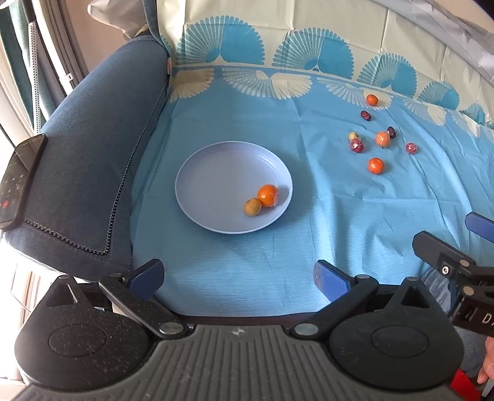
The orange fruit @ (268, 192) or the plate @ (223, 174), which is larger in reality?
The plate.
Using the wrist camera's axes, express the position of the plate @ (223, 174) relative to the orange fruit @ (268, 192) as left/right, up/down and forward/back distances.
Left: 0.075 m, up: 0.036 m, forward: 0.052 m.
